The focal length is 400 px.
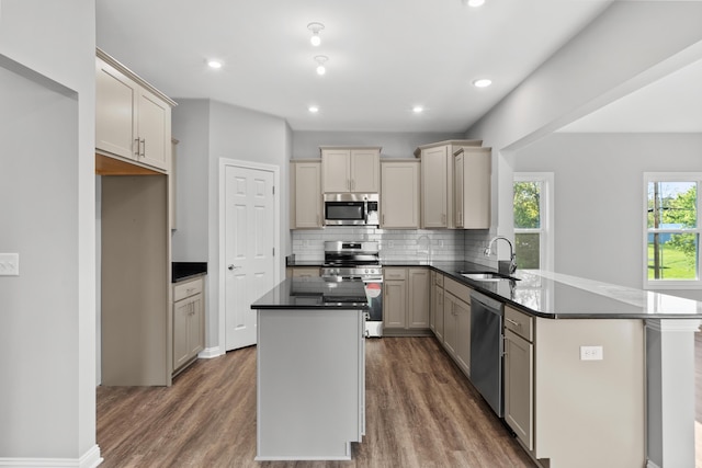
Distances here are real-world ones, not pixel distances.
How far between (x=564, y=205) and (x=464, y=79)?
2.61 m

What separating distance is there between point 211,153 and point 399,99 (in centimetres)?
209

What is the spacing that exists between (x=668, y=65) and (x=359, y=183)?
3.52 meters

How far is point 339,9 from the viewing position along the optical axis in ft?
8.21

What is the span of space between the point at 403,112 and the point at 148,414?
3.88 metres

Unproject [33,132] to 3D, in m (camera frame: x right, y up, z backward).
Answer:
(-1.69, 0.54, -2.10)

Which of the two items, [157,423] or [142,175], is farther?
[142,175]

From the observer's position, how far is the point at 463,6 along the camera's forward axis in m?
2.45

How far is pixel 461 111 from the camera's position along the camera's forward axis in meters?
4.61

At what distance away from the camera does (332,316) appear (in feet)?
7.39

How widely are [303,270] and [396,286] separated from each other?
1.20 meters

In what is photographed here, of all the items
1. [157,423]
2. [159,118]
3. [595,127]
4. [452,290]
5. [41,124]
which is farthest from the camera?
[595,127]

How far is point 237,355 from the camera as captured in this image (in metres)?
4.21

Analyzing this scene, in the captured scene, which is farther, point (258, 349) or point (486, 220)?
point (486, 220)

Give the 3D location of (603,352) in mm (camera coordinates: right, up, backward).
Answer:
(1303, -611, -2037)

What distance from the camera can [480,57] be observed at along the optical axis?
3.16 meters

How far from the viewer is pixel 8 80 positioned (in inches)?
82.7

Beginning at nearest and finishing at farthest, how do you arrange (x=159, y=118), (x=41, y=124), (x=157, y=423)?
(x=41, y=124)
(x=157, y=423)
(x=159, y=118)

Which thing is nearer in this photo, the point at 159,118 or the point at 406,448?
the point at 406,448

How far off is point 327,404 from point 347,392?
13 cm

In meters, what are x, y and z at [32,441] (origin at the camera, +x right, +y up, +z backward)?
(-1.72, -1.12, -2.13)

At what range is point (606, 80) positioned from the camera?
244 cm

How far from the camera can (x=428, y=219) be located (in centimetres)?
523
